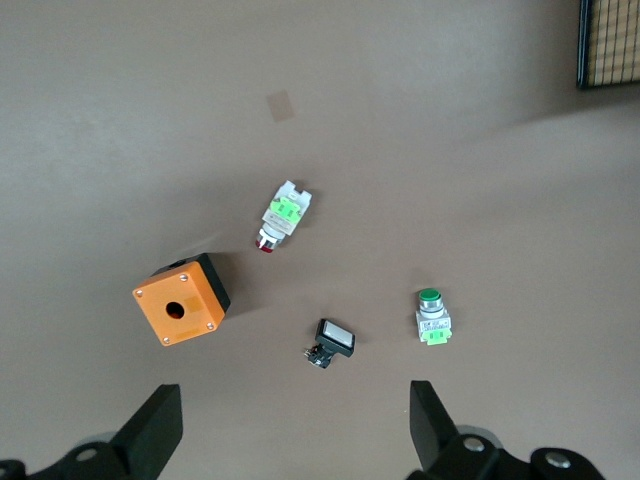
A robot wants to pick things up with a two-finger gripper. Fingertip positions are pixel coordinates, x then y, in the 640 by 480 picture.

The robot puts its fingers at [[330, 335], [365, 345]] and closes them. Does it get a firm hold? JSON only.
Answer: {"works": false, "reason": "finger_hits_object"}

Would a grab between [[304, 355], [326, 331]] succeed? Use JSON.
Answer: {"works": false, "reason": "finger_hits_object"}

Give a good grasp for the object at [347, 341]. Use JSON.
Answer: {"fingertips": [[323, 352], [344, 314]]}

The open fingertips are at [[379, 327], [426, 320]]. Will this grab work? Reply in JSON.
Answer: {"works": false, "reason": "finger_hits_object"}

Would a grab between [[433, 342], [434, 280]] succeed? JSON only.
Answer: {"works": true}

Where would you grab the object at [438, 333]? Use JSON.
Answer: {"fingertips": [[407, 316], [454, 309]]}

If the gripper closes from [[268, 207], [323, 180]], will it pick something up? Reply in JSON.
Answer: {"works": false, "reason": "finger_hits_object"}

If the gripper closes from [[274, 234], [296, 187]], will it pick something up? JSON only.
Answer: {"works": false, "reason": "too_narrow"}

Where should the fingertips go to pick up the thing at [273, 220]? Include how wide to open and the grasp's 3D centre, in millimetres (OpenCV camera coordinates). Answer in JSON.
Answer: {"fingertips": [[260, 204], [303, 230]], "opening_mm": 58, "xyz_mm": [-48, -31, 450]}

